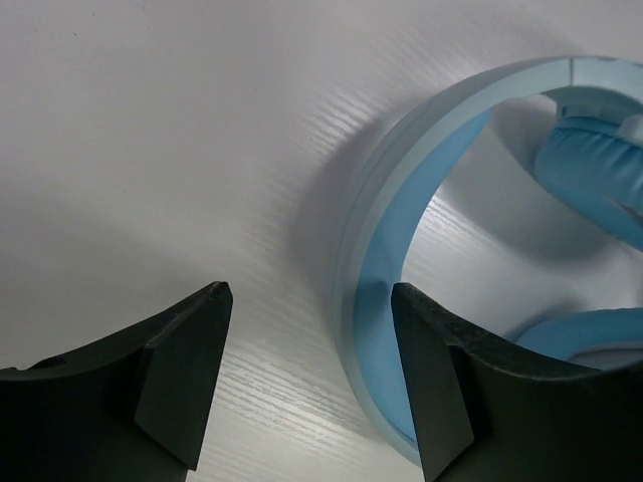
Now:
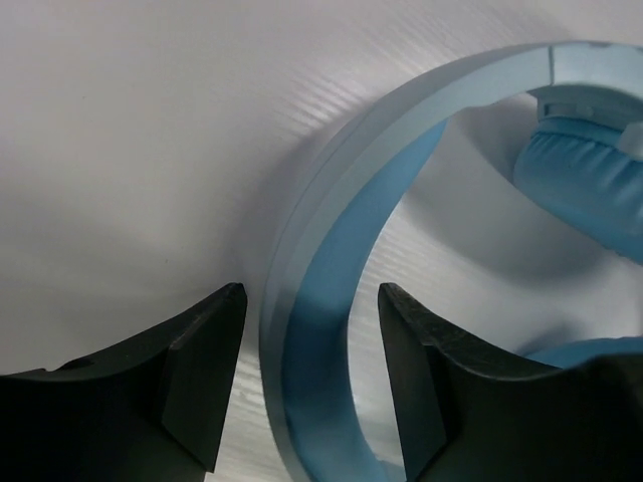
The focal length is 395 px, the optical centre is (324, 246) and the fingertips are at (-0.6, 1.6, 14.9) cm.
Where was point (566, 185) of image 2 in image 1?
[577, 168]
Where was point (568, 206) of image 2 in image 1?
[578, 186]
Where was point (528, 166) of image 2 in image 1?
[547, 156]
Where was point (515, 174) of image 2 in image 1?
[536, 163]
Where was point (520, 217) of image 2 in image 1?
[536, 203]
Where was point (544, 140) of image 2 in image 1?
[560, 134]
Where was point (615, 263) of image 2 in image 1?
[612, 239]
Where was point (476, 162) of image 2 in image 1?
[502, 154]
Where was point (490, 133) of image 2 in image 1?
[514, 130]
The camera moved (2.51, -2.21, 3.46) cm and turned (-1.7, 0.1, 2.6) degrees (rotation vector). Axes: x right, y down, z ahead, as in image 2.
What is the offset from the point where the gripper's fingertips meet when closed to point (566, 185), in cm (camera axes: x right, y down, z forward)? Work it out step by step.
Same point in image 1: (577, 168)
Lens distortion: small
Corrected for the turn = (577, 168) rotated by (1.7, -0.1, -2.6) degrees = (574, 144)
Parallax in y = 144 - 185 = -41 px
Pixels from centre = 144 - 246 = -102 px
Depth = (focal length * move down - pixels from centre * move ahead) / parallax = (395 * (-2.21) - (-102) * 3.46) / (-41) = (-872.95 - (-352.92)) / (-41) = -520.03 / (-41) = 12.7 cm
Right of the camera = (x - centre x) * depth / focal length = (566 - 324) * 12.7 / 395 = 7.8 cm
Down from the camera = (y - centre y) * depth / focal length = (185 - 246) * 12.7 / 395 = -2.0 cm
Offset = (right, down, depth) - fingertips = (7.8, -2.0, 12.7) - (-0.6, 1.6, 14.9) = (8.4, -3.6, -2.2) cm
If I closed now, would that point be between the fingertips? no
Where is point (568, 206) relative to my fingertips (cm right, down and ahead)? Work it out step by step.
Same point in image 1: (578, 186)
Lens distortion: small
Corrected for the turn = (578, 186) rotated by (1.7, -0.1, -2.6) degrees = (575, 163)
Parallax in y = 163 - 206 = -43 px
Pixels from centre = 163 - 246 = -83 px
Depth = (focal length * move down - pixels from centre * move ahead) / parallax = (395 * (-2.21) - (-83) * 3.46) / (-43) = (-872.95 - (-287.18)) / (-43) = -585.77 / (-43) = 13.6 cm
Right of the camera = (x - centre x) * depth / focal length = (568 - 324) * 13.6 / 395 = 8.4 cm
Down from the camera = (y - centre y) * depth / focal length = (206 - 246) * 13.6 / 395 = -1.4 cm
Offset = (right, down, depth) - fingertips = (8.4, -1.4, 13.6) - (-0.6, 1.6, 14.9) = (9.0, -3.0, -1.3) cm
If I closed now, would that point be between the fingertips? no
